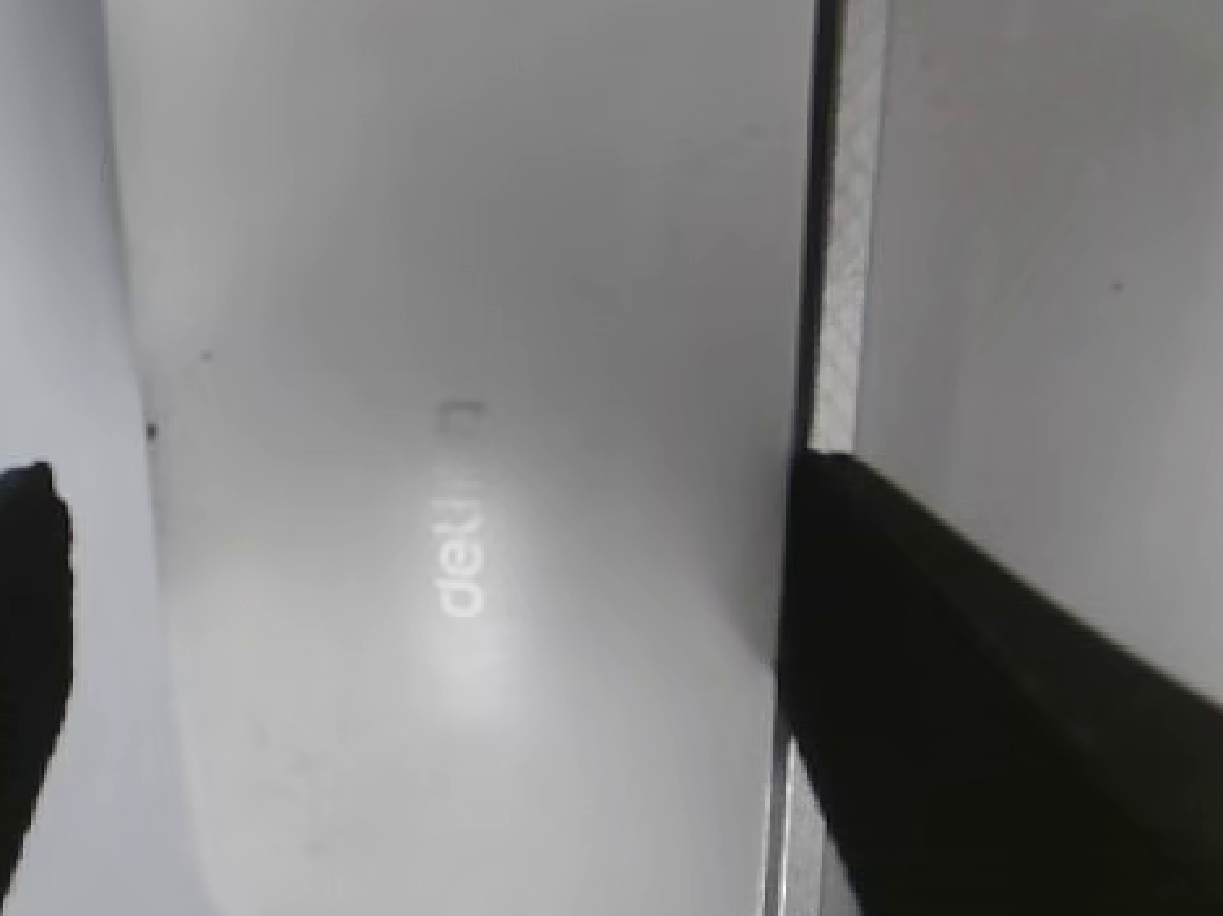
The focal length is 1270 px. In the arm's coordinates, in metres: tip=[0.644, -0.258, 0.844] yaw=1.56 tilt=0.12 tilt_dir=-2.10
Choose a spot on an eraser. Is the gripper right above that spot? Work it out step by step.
Eraser: pixel (467, 355)
Spot straight below the gripper: (443, 398)
Offset right in the image ~ 0.005 m
Offset up in the image ~ 0.020 m
Image right, in the arm's axes = (cos(yaw), sin(yaw)) = (cos(1.56), sin(1.56)) = (0.011, 1.000)
Image up, in the arm's axes = (-sin(yaw), cos(yaw)) = (-1.000, 0.011)
Move = offset right * image right + offset up * image up = 0.005 * (0.011, 1.000) + 0.020 * (-1.000, 0.011) = (-0.020, 0.005) m
New position = tip + move = (0.644, -0.258) + (-0.020, 0.005) = (0.624, -0.253) m
Distance to move = sqrt((-0.020)**2 + 0.005**2) = 0.021 m
Lined up (within 0.02 m)? 0.021 >= 0.02, so no
